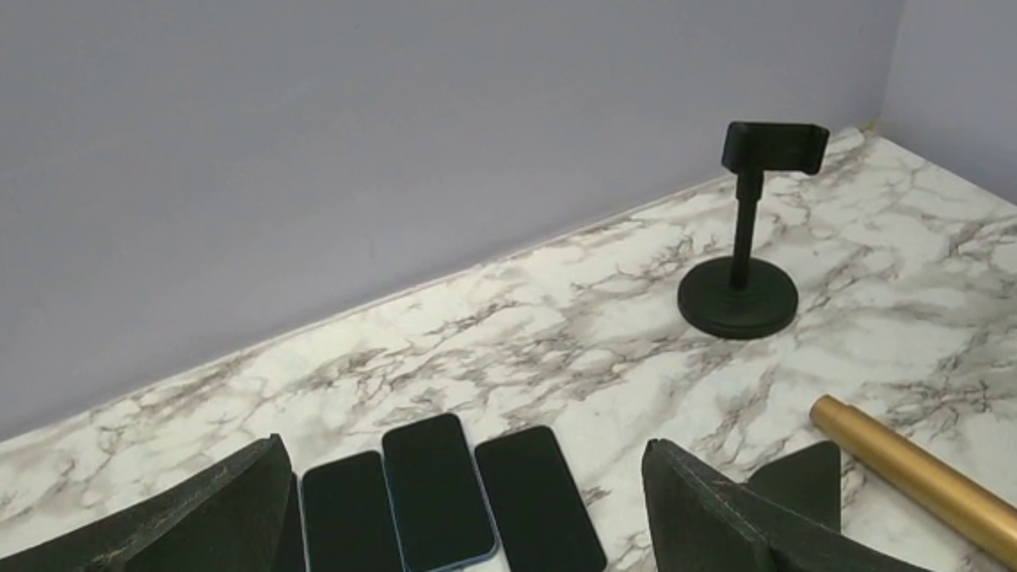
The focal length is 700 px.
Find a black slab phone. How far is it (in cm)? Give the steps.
Position in the image: (349, 521)
Opposite edges: (307, 548), (394, 530)
Size in the image = √((394 - 307)² + (548 - 530)²) = 89 px
Real size ≈ 6.9 cm
Depth = focal length × real size / size in the image = 700 × 6.9 / 89 = 54.3 cm
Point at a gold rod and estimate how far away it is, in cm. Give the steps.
Position in the image: (989, 521)
Opposite edges: (929, 509), (956, 471)
Size in the image = √((956 - 929)² + (509 - 471)²) = 47 px
Real size ≈ 3.2 cm
Depth = focal length × real size / size in the image = 700 × 3.2 / 47 = 47.7 cm
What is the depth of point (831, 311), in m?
0.656
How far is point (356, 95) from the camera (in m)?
0.623
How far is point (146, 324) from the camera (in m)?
0.681
